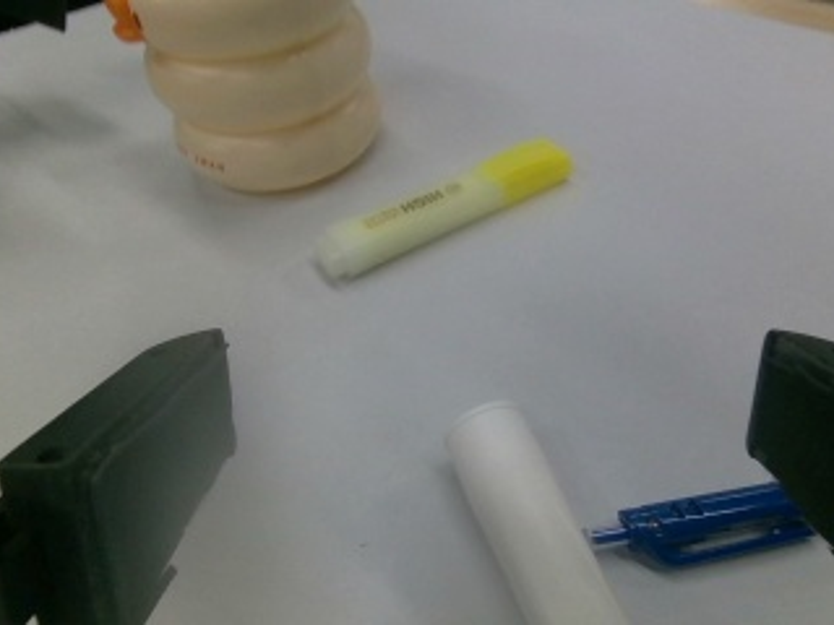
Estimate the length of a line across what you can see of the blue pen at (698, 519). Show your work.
Real size ≈ 1.6 cm
Endpoints: (694, 495), (706, 559)
Apparent size = sqrt((706 - 694)^2 + (559 - 495)^2) = 65 px
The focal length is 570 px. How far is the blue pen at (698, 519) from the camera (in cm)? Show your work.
Depth = focal length * real size / apparent size = 570 * 1.6 / 65 = 14.0 cm
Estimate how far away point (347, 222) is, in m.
0.229
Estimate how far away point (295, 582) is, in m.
0.152
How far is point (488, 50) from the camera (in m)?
0.358
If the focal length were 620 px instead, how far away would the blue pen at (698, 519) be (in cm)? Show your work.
Depth = focal length * real size / apparent size = 620 * 1.6 / 65 = 15.3 cm
